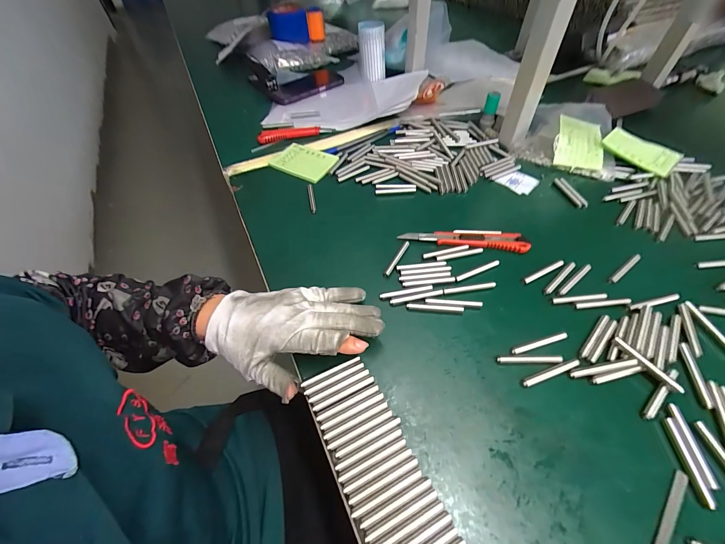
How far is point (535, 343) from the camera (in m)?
0.298
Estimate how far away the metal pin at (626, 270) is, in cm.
34.9
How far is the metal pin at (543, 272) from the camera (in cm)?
35.1
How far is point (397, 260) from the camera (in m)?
0.369
